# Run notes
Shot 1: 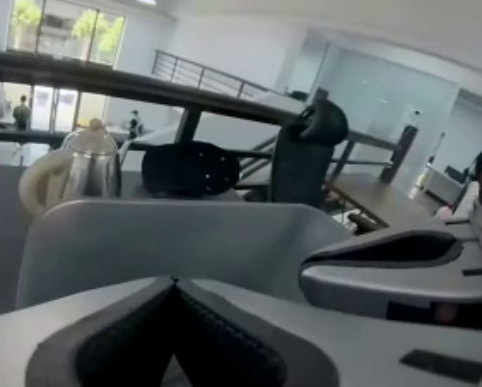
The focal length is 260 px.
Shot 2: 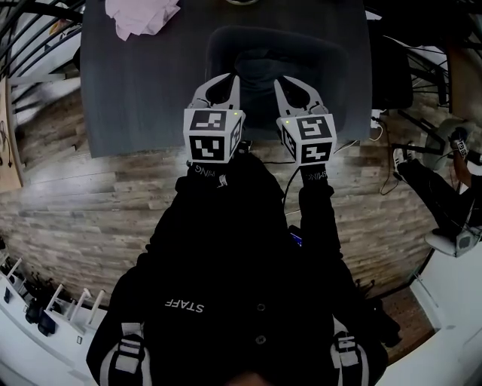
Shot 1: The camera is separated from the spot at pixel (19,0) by 3.41 m.
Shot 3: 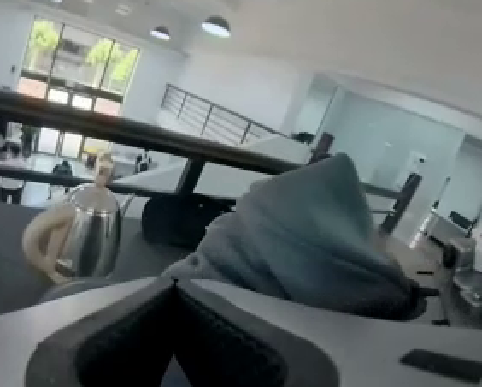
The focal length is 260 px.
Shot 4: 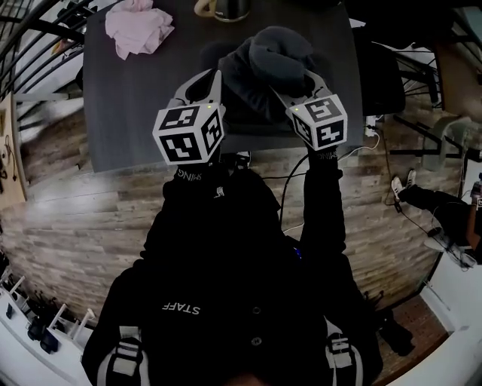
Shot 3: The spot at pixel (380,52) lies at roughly 3.35 m from the camera.
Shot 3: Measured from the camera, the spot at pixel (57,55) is 4.74 m away.
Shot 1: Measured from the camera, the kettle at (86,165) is 0.38 m away.
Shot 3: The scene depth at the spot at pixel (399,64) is 3.21 m.
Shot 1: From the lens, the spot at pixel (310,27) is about 3.82 m away.
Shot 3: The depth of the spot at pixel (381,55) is 3.34 m.
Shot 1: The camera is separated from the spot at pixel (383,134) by 4.72 m.
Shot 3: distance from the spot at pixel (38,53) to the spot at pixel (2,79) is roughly 1.30 m
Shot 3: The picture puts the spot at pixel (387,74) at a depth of 3.35 m.
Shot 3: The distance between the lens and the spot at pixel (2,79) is 4.38 m.
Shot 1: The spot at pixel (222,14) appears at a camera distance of 4.79 m.
